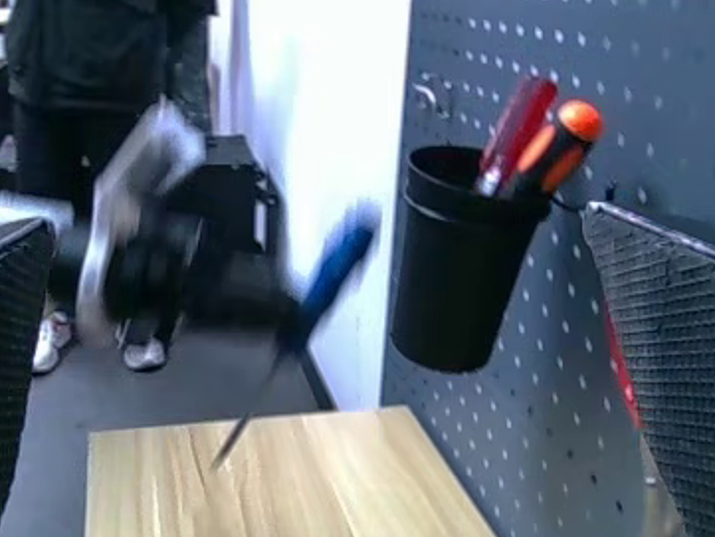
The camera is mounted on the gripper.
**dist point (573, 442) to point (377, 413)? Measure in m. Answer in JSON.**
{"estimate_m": 0.257}

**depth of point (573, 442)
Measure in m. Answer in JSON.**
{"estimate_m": 0.497}

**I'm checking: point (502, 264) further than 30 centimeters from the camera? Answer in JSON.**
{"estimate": true}

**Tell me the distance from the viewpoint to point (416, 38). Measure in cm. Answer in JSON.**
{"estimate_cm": 66.8}

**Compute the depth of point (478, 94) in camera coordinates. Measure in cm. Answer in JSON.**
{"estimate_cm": 57.0}

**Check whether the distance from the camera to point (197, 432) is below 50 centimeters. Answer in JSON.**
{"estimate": false}

